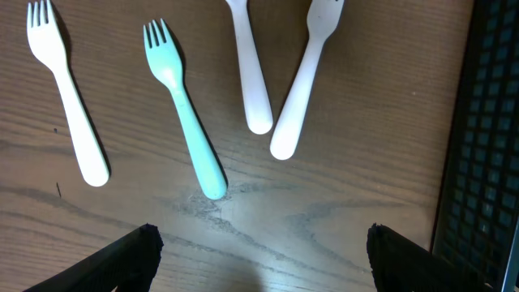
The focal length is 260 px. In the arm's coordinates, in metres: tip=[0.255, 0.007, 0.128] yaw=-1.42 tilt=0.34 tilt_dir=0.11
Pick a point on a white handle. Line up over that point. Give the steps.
White handle: pixel (249, 69)
Where the gripper would land: (258, 165)
Gap right in the image ≈ -0.008 m
Gap up in the image ≈ 0.082 m
Image right, in the arm's axes = (cos(yaw), sin(yaw)) = (cos(-1.42), sin(-1.42)) = (0.150, -0.989)
Image up, in the arm's axes = (-sin(yaw), cos(yaw)) = (0.989, 0.150)
Move = gap right × image right + gap up × image up = -0.008 × (0.150, -0.989) + 0.082 × (0.989, 0.150) = (0.080, 0.020) m
Goal = tip + move = (0.255, 0.007) + (0.080, 0.020) = (0.335, 0.027) m
Length of the move = √(0.080² + 0.020²) = 0.082 m
Lined up already (within 0.02 m)? 0.082 ≥ 0.02, so no
